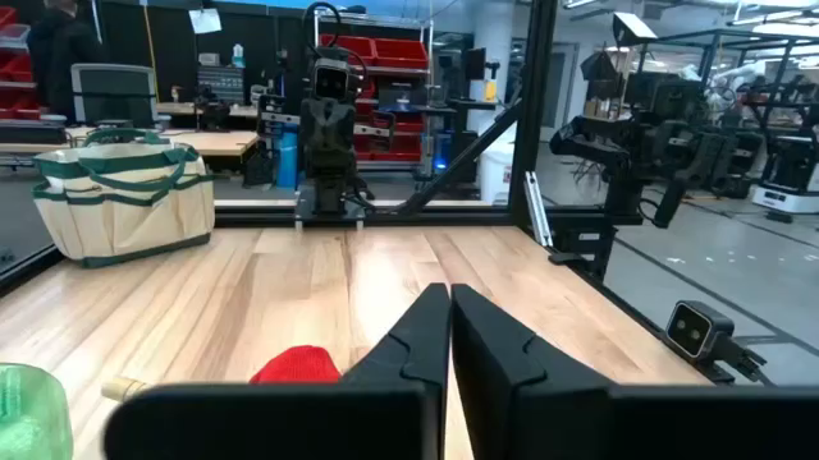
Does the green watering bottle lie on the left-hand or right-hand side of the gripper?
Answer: Left.
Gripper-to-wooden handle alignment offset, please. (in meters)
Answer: 0.227 m to the left, 0.155 m down.
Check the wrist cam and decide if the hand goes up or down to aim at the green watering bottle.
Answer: Down.
